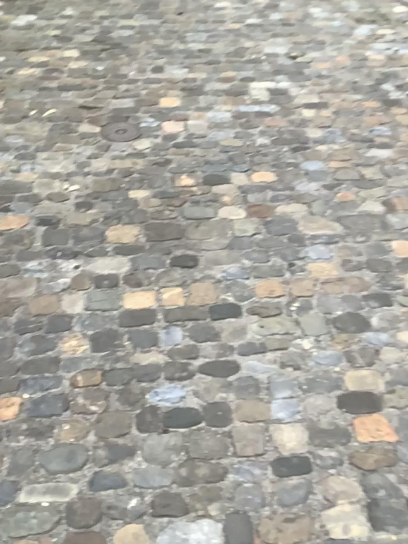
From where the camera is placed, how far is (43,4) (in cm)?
425

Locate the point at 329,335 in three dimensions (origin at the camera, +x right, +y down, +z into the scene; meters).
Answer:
(0.38, 0.19, 2.05)

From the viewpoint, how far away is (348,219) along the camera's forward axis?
251 cm

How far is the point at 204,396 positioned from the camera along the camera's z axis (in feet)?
6.16

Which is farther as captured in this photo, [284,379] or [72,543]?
[284,379]

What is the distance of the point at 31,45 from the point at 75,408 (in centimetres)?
258

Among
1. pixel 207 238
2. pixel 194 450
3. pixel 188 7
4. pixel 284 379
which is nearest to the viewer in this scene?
pixel 194 450

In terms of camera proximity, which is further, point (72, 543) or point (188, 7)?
point (188, 7)

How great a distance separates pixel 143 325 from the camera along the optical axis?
2.08 meters

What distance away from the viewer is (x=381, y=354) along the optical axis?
199cm

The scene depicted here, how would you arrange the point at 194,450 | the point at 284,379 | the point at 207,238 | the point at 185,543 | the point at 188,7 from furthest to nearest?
the point at 188,7
the point at 207,238
the point at 284,379
the point at 194,450
the point at 185,543

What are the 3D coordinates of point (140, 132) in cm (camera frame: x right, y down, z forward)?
(-29, -62, 298)

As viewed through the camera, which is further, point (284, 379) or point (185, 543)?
point (284, 379)

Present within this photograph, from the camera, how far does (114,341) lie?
2022 mm

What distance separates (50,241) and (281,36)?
2.23 meters

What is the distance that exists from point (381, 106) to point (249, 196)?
105 centimetres

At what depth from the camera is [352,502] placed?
5.36 feet

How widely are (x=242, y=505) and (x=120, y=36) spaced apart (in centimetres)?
299

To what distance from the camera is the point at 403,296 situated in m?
2.18

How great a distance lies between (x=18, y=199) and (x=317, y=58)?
194cm

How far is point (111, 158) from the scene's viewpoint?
281cm

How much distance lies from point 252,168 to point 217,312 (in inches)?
34.4

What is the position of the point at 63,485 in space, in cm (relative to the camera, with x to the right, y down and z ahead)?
(-34, 51, 166)
